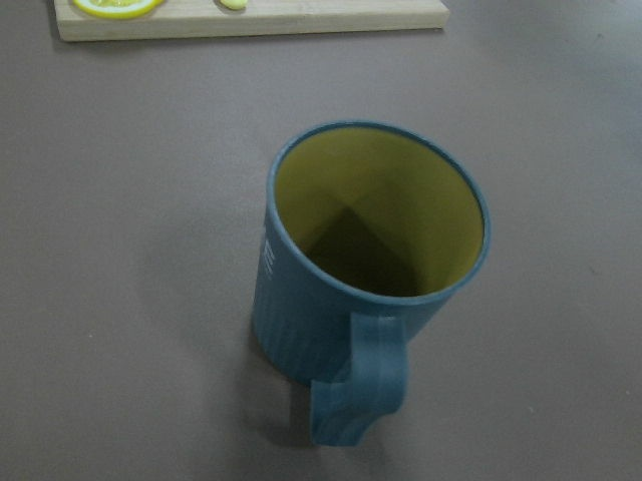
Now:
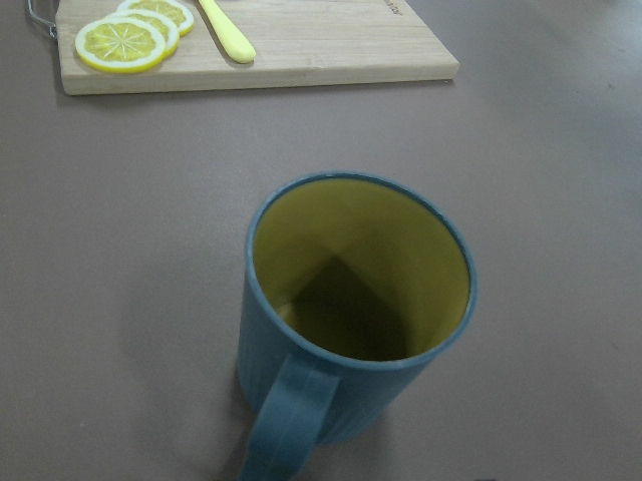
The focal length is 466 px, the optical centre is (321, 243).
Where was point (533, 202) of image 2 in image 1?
[520, 144]
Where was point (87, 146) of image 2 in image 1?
[86, 90]
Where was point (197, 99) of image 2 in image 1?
[190, 46]
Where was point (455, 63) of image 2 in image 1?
[445, 11]
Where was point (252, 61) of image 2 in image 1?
[244, 8]
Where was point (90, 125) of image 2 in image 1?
[87, 70]
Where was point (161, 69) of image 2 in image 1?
[154, 15]
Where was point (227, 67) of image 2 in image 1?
[219, 13]
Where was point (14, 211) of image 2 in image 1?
[19, 150]
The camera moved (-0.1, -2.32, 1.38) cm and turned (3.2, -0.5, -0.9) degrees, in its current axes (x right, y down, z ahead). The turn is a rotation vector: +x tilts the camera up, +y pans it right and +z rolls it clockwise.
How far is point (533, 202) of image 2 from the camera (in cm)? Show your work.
In image 1: (520, 144)
Lens distortion: small
With the camera's turn undone = (520, 144) rotated by (-3.2, 0.5, 0.9) degrees = (524, 174)
Disparity in y = 174 - 202 = -28 px
Pixels from centre = 174 - 243 = -69 px
Depth = (focal length * move down - pixels from centre * move ahead) / disparity = (466 * (-2.32) - (-69) * 1.38) / (-28) = (-1081.12 - (-95.22)) / (-28) = -985.9 / (-28) = 35.2 cm
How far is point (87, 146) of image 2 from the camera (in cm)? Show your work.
In image 1: (86, 90)
Lens distortion: small
With the camera's turn undone = (86, 90) rotated by (-3.2, 0.5, 0.9) degrees = (97, 115)
Disparity in y = 115 - 146 = -31 px
Pixels from centre = 115 - 243 = -128 px
Depth = (focal length * move down - pixels from centre * move ahead) / disparity = (466 * (-2.32) - (-128) * 1.38) / (-31) = (-1081.12 - (-176.64)) / (-31) = -904.48 / (-31) = 29.2 cm
